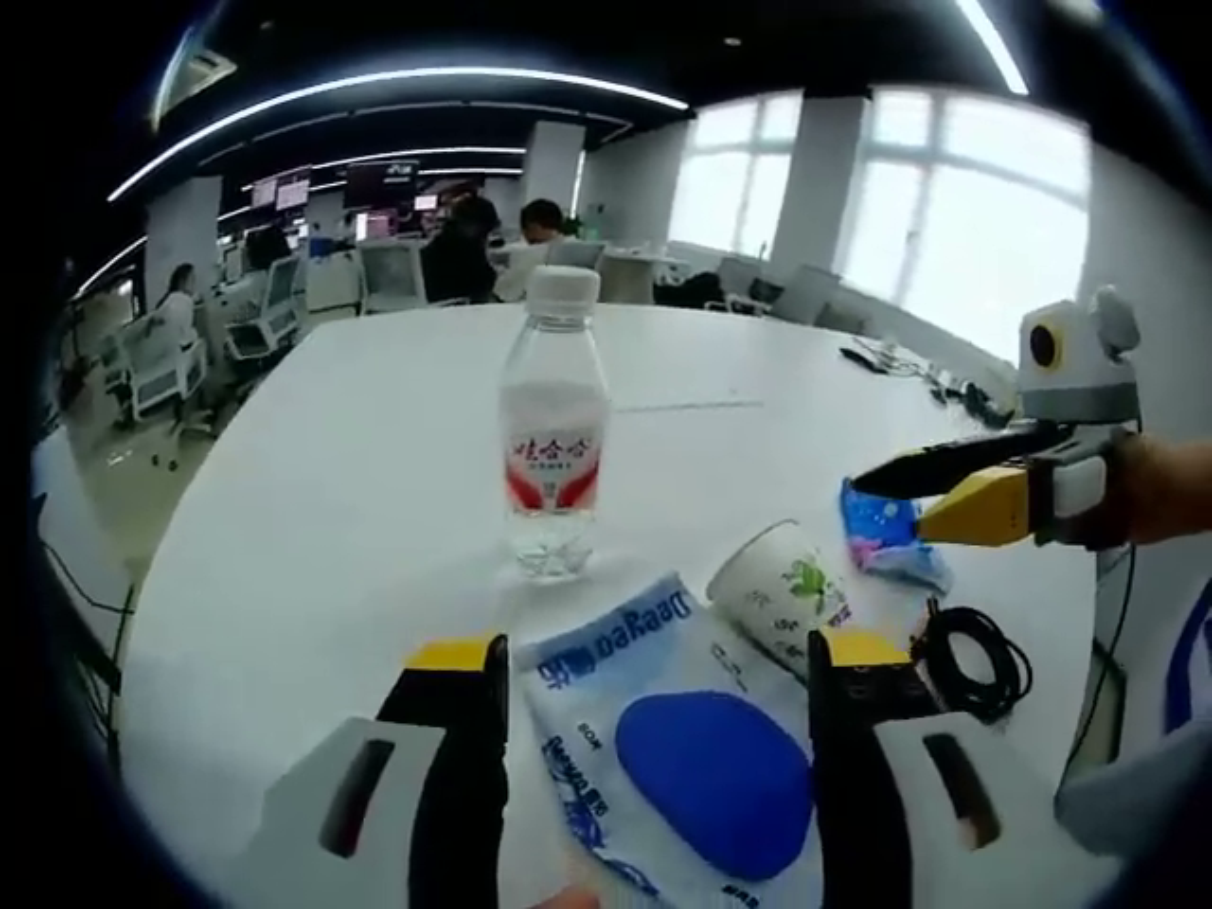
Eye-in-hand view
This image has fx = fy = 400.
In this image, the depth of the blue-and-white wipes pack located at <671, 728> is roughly six inches.
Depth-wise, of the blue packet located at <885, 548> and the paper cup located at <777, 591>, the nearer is the paper cup.
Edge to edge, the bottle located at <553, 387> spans two inches.
